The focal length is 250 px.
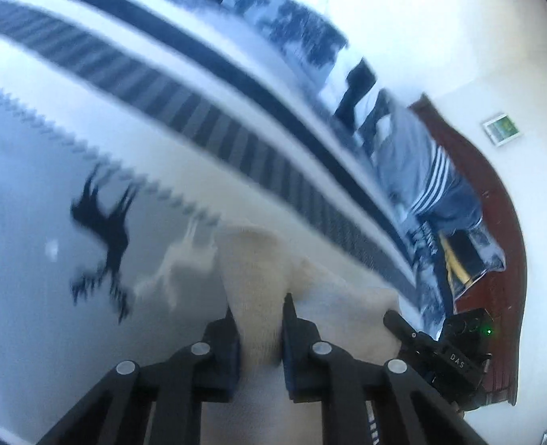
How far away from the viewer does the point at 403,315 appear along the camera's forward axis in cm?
57.8

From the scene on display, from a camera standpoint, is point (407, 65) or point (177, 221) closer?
point (177, 221)

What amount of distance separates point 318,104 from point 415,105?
159.3 centimetres

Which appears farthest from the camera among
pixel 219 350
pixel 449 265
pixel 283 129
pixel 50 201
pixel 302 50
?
pixel 449 265

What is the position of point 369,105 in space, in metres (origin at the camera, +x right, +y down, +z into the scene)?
(0.315, -0.384, 0.703)

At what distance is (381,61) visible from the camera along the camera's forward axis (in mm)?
1403

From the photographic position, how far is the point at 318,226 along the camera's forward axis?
363mm

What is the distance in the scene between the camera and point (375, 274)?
1.594 feet

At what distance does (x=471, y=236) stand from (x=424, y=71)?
53.79 inches

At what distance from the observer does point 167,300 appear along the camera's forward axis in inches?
6.32

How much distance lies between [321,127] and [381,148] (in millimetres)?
300

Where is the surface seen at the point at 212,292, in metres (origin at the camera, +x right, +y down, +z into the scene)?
(-0.050, 0.057, 0.193)

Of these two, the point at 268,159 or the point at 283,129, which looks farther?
the point at 283,129

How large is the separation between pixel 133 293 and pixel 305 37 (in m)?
0.78

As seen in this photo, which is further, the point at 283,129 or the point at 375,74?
the point at 375,74

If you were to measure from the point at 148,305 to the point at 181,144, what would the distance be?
0.15m

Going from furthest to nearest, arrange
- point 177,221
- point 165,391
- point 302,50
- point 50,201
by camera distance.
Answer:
point 302,50
point 177,221
point 50,201
point 165,391

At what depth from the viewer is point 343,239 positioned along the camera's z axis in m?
0.42

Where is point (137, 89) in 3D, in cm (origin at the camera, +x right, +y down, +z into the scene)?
(-13.9, -14.1, 20.2)

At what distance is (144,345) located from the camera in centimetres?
13.4

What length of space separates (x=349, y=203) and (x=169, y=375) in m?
0.49

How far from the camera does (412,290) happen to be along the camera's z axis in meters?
0.74

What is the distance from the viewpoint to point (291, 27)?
566 millimetres
